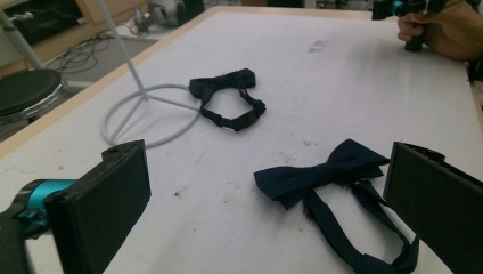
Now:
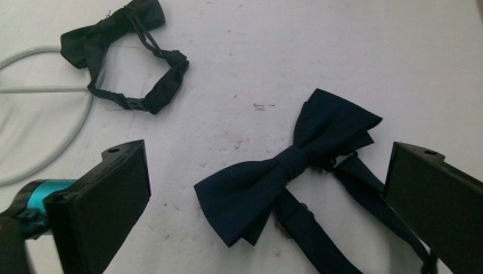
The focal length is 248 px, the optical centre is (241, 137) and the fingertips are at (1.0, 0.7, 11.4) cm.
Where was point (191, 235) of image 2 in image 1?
[243, 204]
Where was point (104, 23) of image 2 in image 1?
[219, 78]
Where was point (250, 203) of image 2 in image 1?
[290, 184]
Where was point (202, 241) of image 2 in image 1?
[249, 209]
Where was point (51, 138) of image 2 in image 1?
[166, 131]
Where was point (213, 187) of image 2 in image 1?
[266, 174]
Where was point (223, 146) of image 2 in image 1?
[277, 159]
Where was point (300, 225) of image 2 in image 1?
[321, 213]
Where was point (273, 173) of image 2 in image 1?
[308, 173]
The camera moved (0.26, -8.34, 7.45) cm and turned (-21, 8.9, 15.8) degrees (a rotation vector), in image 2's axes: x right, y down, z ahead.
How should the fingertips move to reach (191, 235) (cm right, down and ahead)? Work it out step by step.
Match in image 1: (243, 204)
Lens distortion: small
Without the rotation = (243, 204) rotated by (21, -8.9, -15.8) degrees = (210, 115)
Disparity in y = 115 - 235 = -120 px
Pixels from centre = 115 - 137 = -22 px
Depth = (focal length × move down - pixels from centre × move ahead) / disparity = (248 × (-8.34) - (-22) × 7.45) / (-120) = (-2068.32 - (-163.9)) / (-120) = -1904.42 / (-120) = 15.9 cm
Right of the camera = (x - centre x) × depth / focal length = (191 - 241) × 15.9 / 248 = -3.2 cm
Down from the camera = (y - centre y) × depth / focal length = (235 - 137) × 15.9 / 248 = 6.3 cm
Offset = (right, down, depth) - fingertips = (-3.2, 6.3, 15.9) - (1.0, 0.7, 11.4) = (-4.2, 5.6, 4.5) cm
Between the fingers? no
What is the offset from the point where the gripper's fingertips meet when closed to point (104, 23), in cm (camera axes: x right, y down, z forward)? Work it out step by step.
Match in image 1: (219, 78)
Lens distortion: small
Without the rotation = (219, 78) rotated by (21, -8.9, -15.8) degrees = (139, -19)
Disparity in y = -19 - 23 = -42 px
Pixels from centre = -19 - 137 = -156 px
Depth = (focal length × move down - pixels from centre × move ahead) / disparity = (248 × (-8.34) - (-156) × 7.45) / (-42) = (-2068.32 - (-1162.2)) / (-42) = -906.12 / (-42) = 21.6 cm
Right of the camera ≈ -12.1 cm
Down from the camera ≈ -10.0 cm
Offset = (right, down, depth) - fingertips = (-12.1, -10.0, 21.6) - (1.0, 0.7, 11.4) = (-13.1, -10.7, 10.2) cm
Between the fingers? no
